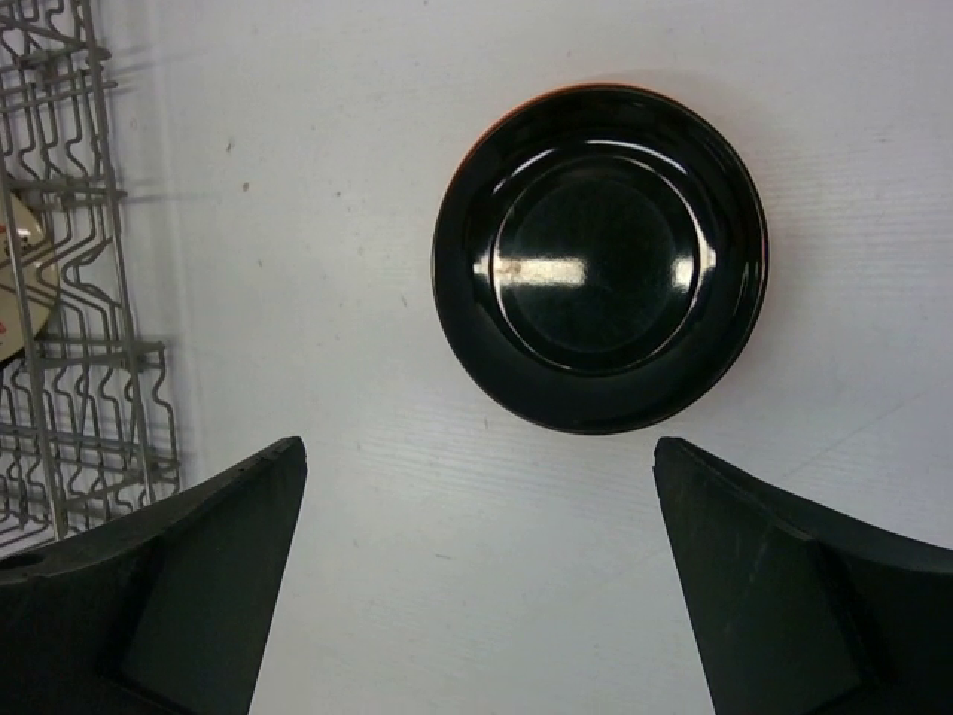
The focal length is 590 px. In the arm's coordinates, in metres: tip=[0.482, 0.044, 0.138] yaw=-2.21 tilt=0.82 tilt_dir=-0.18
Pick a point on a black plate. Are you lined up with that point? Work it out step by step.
Black plate: at (600, 242)
Spot straight below the gripper: (596, 381)
Offset right in the picture ≈ -0.001 m
Offset up in the picture ≈ 0.062 m
Picture right, in the arm's axes = (cos(yaw), sin(yaw)) = (cos(-2.21), sin(-2.21)) = (-0.597, -0.803)
Picture up, in the arm's axes = (-sin(yaw), cos(yaw)) = (0.803, -0.597)
Move = offset right × picture right + offset up × picture up = -0.001 × (-0.597, -0.803) + 0.062 × (0.803, -0.597) = (0.050, -0.036) m
Goal = tip + move = (0.482, 0.044) + (0.050, -0.036) = (0.532, 0.008) m
Distance to move = √(0.050² + (-0.036)²) = 0.062 m
Lined up (within 0.02 m)? 0.062 ≥ 0.02, so no
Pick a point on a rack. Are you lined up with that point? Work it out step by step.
Rack: at (87, 420)
Spot straight below the gripper: (596, 381)
Offset right in the picture ≈ -0.405 m
Offset up in the picture ≈ -0.059 m
Picture right, in the arm's axes = (cos(yaw), sin(yaw)) = (cos(-2.21), sin(-2.21)) = (-0.597, -0.803)
Picture up, in the arm's axes = (-sin(yaw), cos(yaw)) = (0.803, -0.597)
Move = offset right × picture right + offset up × picture up = -0.405 × (-0.597, -0.803) + (-0.059) × (0.803, -0.597) = (0.194, 0.360) m
Goal = tip + move = (0.482, 0.044) + (0.194, 0.360) = (0.676, 0.404) m
Distance to move = √(0.194² + 0.360²) = 0.409 m
Lined up (within 0.02 m)? 0.409 ≥ 0.02, so no
